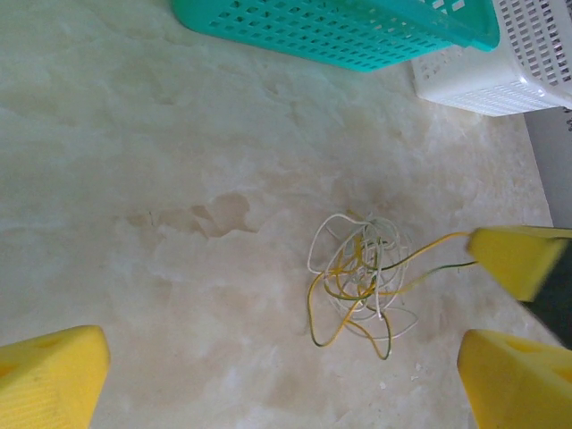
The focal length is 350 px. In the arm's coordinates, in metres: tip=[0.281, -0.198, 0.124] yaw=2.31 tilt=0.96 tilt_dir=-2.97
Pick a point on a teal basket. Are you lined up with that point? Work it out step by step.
Teal basket: at (356, 35)
Going straight down, the gripper lands at: (150, 336)
Error right in the image ≈ 0.097 m
Error up in the image ≈ 0.198 m
Image right, in the arm's axes = (cos(yaw), sin(yaw)) = (cos(2.31), sin(2.31)) = (-0.674, 0.739)
Image up, in the arm's axes = (-sin(yaw), cos(yaw)) = (-0.739, -0.674)
Move = error right · image right + error up · image up = 0.097 · (-0.674, 0.739) + 0.198 · (-0.739, -0.674) = (-0.212, -0.062) m
Target = tip + move = (0.281, -0.198) + (-0.212, -0.062) = (0.069, -0.260) m
Length of the move = √((-0.212)² + (-0.062)²) = 0.221 m
Lined up (within 0.02 m)? 0.221 ≥ 0.02, so no
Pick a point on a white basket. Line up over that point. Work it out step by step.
White basket: at (525, 76)
Going straight down, the gripper lands at: (150, 336)
Error right in the image ≈ 0.247 m
Error up in the image ≈ 0.205 m
Image right, in the arm's axes = (cos(yaw), sin(yaw)) = (cos(2.31), sin(2.31)) = (-0.674, 0.739)
Image up, in the arm's axes = (-sin(yaw), cos(yaw)) = (-0.739, -0.674)
Move = error right · image right + error up · image up = 0.247 · (-0.674, 0.739) + 0.205 · (-0.739, -0.674) = (-0.318, 0.044) m
Target = tip + move = (0.281, -0.198) + (-0.318, 0.044) = (-0.037, -0.154) m
Length of the move = √((-0.318)² + 0.044²) = 0.321 m
Lined up to begin with (within 0.02 m)? 0.321 ≥ 0.02, so no
